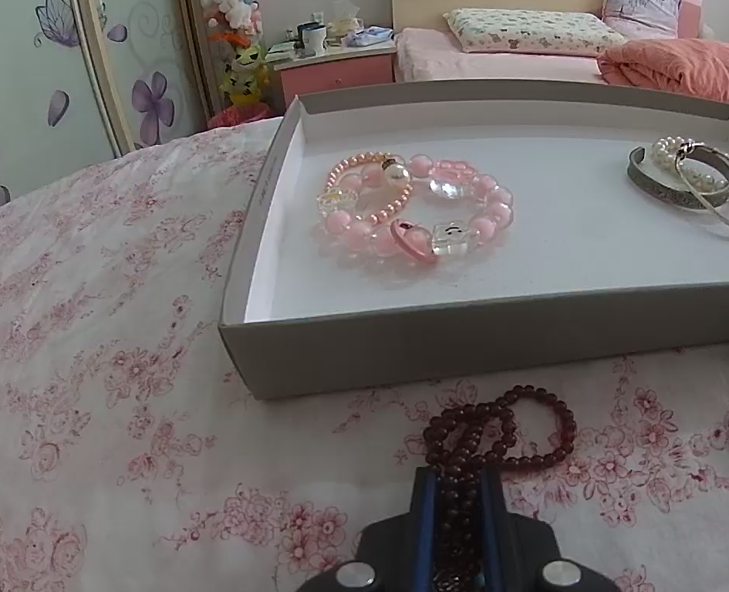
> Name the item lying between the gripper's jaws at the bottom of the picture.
It is a string of dark reddish-brown beads.
> At what distance from the camera does the spot at (370,16) appear?
1.854 m.
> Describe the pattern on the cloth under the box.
Reddish-pink flowers on white
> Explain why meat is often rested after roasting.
Resting helps the meat hold on to its juices when it is cut.
> What's the spatial distance between the spot at (242,272) and the grey tray near (537,336)?
0.098 m.
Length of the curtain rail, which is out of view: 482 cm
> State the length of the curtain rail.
482 cm
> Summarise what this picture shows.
A gripper is at a string of dark red beads on a floral cloth, beside a shallow grey box holding bracelets, with a bedroom in the background.
